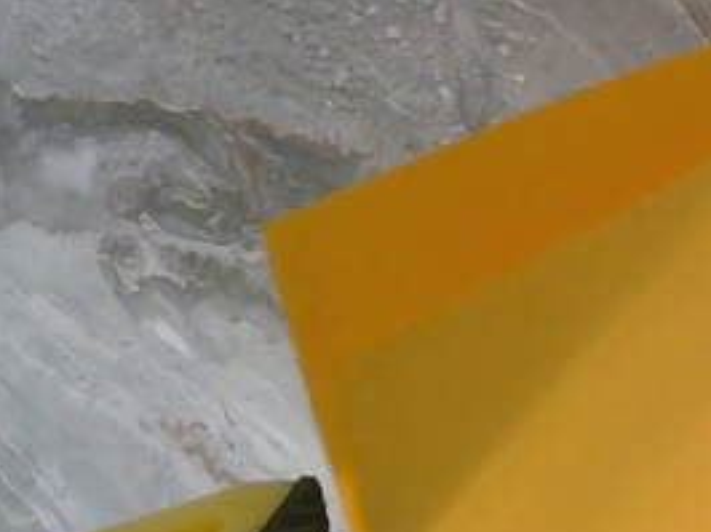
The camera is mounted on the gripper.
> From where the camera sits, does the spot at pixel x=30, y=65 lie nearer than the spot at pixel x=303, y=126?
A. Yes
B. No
B
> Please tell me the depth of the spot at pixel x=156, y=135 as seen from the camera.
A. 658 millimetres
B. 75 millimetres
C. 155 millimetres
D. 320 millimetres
D
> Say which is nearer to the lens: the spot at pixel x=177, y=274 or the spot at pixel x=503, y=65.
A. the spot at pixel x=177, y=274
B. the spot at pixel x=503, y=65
B
